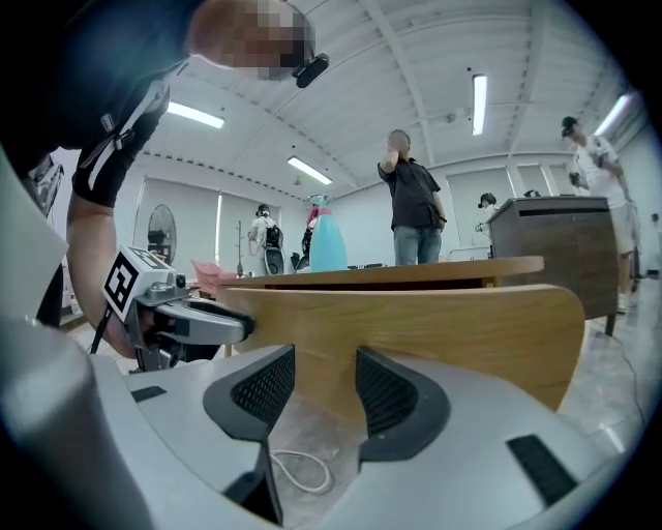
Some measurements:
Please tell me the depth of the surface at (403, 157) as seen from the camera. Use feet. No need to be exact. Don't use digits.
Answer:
three feet
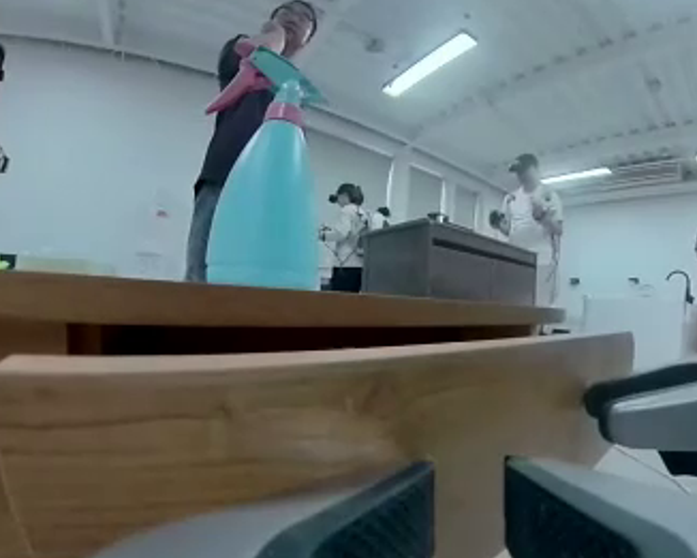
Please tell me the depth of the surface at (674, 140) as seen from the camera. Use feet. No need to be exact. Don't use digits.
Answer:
eight feet
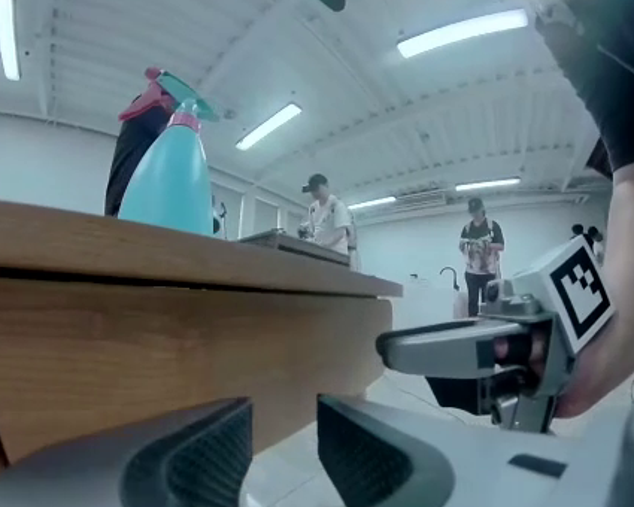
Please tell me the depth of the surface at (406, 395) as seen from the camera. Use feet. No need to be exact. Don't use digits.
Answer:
three feet
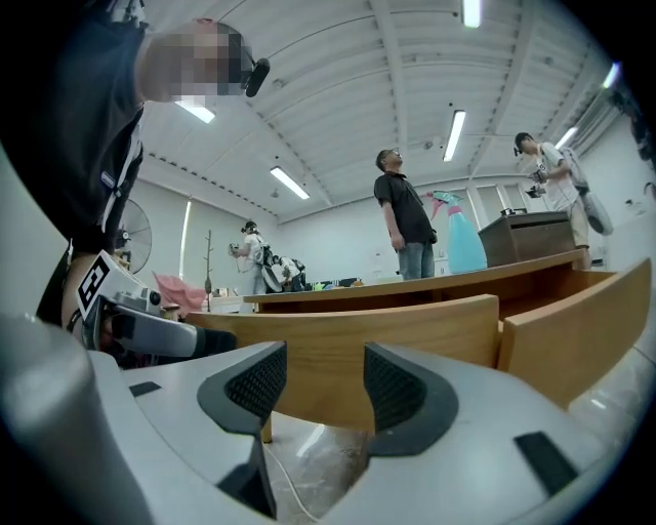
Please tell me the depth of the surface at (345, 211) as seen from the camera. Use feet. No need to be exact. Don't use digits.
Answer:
thirteen feet
